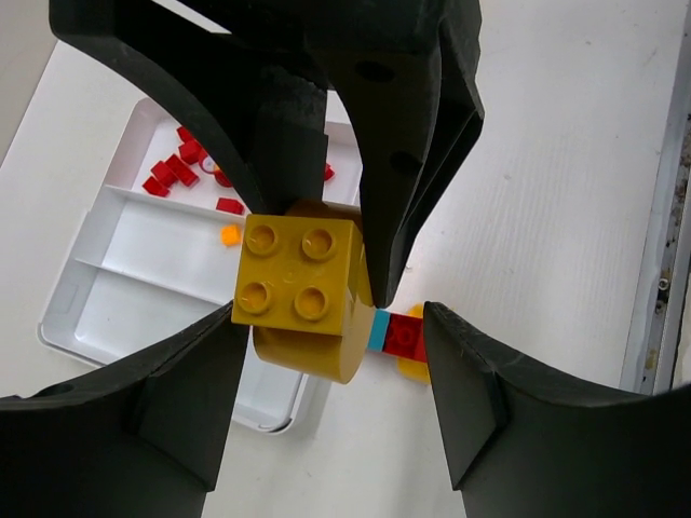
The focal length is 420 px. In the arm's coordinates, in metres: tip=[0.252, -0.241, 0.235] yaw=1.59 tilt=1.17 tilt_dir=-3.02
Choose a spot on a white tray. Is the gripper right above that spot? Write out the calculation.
White tray: pixel (149, 269)
Spot straight below the gripper: (332, 311)
Gap right in the picture ≈ -0.253 m
Gap up in the picture ≈ 0.087 m
Picture right, in the arm's axes = (cos(yaw), sin(yaw)) = (cos(1.59), sin(1.59)) = (-0.019, 1.000)
Picture up, in the arm's axes = (-sin(yaw), cos(yaw)) = (-1.000, -0.019)
Move = gap right × picture right + gap up × picture up = -0.253 × (-0.019, 1.000) + 0.087 × (-1.000, -0.019) = (-0.082, -0.255) m
Goal = tip + move = (0.252, -0.241) + (-0.082, -0.255) = (0.170, -0.496) m
Distance to move = √((-0.082)² + (-0.255)²) = 0.268 m
Lined up (within 0.02 m)? 0.268 ≥ 0.02, so no
